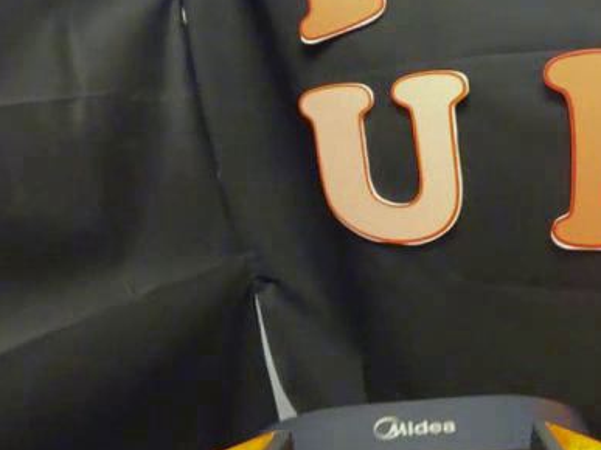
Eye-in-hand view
(1) Any idea how far pixel column 93, row 84 is from pixel column 395, row 218 in inches? Format: JSON
Solution: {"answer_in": 24.7}
(2) Any idea how far pixel column 81, row 103 is from pixel column 34, row 194 in inches? Format: JSON
Solution: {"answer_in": 8.3}
(3) Any idea how far pixel column 17, row 22 is from pixel column 83, row 295 in inches? Format: JSON
Solution: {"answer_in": 21.3}
